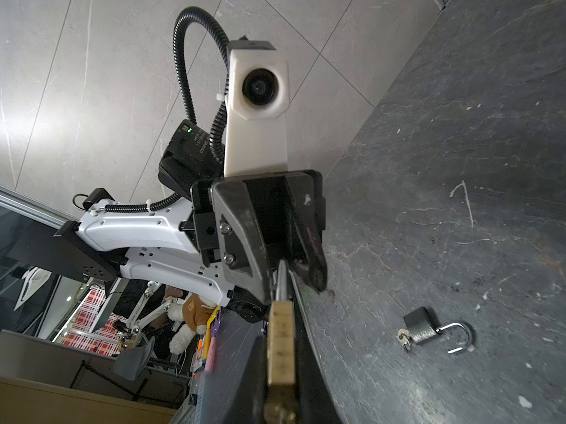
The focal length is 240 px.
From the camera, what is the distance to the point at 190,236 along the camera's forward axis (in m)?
0.304

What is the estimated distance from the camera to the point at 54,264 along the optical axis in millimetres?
737

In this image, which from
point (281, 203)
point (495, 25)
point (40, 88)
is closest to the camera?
point (281, 203)

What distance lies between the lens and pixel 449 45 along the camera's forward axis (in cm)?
47.6

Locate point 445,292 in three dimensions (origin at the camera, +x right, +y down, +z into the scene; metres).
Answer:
(0.192, 0.090, 0.282)

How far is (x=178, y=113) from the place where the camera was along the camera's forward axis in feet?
2.019

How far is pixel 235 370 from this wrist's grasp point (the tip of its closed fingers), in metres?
0.610

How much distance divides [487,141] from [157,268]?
0.535m

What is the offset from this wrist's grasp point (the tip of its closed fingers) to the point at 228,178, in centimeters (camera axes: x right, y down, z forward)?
(-3.5, -7.2, 6.3)

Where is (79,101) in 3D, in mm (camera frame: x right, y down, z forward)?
(-492, -251, 570)

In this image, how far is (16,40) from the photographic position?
510 millimetres

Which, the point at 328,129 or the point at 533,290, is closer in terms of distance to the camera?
the point at 533,290

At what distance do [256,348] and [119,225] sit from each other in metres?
0.326

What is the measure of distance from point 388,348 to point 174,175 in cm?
32.4

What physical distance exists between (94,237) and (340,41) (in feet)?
2.212

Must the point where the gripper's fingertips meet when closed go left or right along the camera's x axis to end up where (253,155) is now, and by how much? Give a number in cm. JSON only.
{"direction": "left", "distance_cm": 1.8}

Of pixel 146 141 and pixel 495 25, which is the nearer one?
pixel 495 25

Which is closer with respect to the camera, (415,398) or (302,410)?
(302,410)

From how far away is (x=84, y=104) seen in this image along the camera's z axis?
574 millimetres

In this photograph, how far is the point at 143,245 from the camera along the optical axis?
0.354 metres

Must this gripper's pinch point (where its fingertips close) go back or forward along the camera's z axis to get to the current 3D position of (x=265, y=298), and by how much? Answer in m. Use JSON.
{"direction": "forward", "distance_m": 0.035}

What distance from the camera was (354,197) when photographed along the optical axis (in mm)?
513

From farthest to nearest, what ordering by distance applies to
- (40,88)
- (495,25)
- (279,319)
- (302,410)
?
(40,88)
(495,25)
(279,319)
(302,410)

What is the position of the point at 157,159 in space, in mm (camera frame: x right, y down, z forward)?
(-345, -134, 651)

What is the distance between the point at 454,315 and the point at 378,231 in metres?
0.169

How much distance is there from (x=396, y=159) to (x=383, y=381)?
1.140 ft

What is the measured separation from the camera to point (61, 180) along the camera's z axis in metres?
0.632
